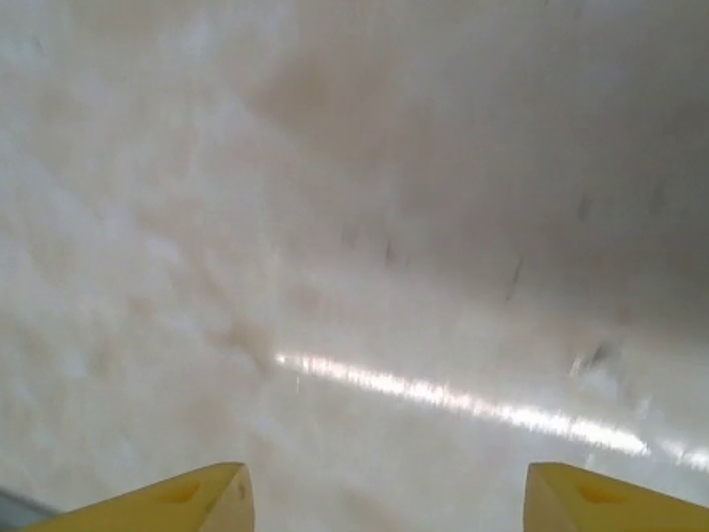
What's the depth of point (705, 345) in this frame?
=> 14.9 cm or so.
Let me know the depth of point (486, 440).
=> Its depth is about 17.5 cm.
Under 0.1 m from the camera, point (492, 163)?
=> No.
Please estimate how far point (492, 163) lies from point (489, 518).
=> Approximately 10.0 cm.
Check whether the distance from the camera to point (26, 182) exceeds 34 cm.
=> No.
